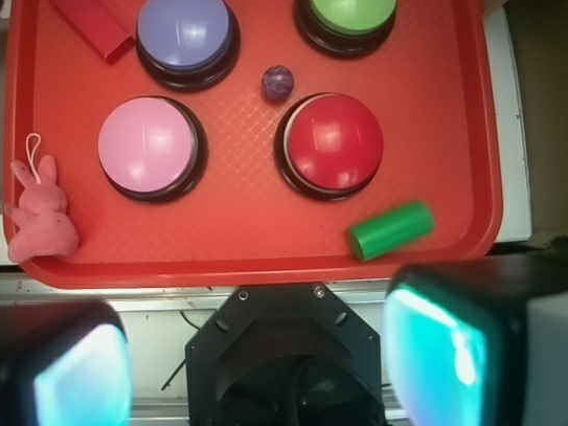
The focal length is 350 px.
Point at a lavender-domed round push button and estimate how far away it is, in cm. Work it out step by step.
Pixel: (188, 29)
Opposite edges: (137, 36), (237, 36)
Size in the image = 237 − 137 = 100 px
Physical size ≈ 7.8 cm
Depth = focal length × physical size ÷ size in the image = 350 × 7.8 ÷ 100 = 27.3 cm
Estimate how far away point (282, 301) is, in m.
0.269
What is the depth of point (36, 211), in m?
0.255
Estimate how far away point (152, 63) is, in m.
0.267
